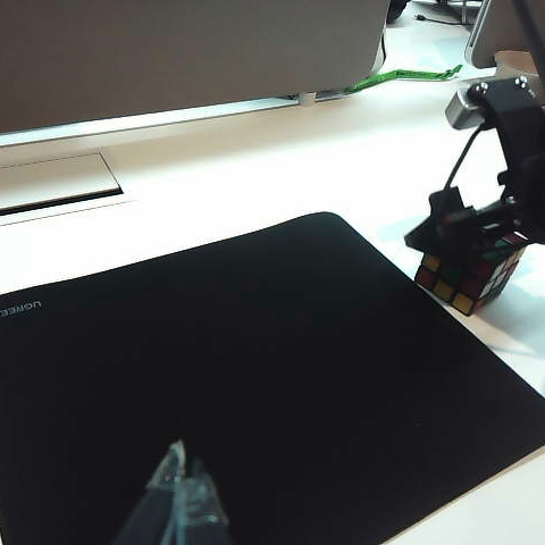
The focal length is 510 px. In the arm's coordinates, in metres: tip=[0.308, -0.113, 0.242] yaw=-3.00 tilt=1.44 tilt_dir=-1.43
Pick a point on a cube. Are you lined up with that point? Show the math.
Cube: pixel (471, 274)
Where the gripper would land if lowered vertically: below the image
Error right in the image ~ 0.199 m
Error up in the image ~ 0.286 m
Image right, in the arm's axes = (cos(yaw), sin(yaw)) = (cos(-3.00), sin(-3.00)) = (-0.990, -0.141)
Image up, in the arm's axes = (-sin(yaw), cos(yaw)) = (0.141, -0.990)
Move = error right * image right + error up * image up = 0.199 * (-0.990, -0.141) + 0.286 * (0.141, -0.990) = (-0.157, -0.311) m
New position = tip + move = (0.308, -0.113) + (-0.157, -0.311) = (0.151, -0.424) m
Length of the move = sqrt((-0.157)**2 + (-0.311)**2) = 0.348 m
Lined up (within 0.02 m)? 0.348 >= 0.02, so no
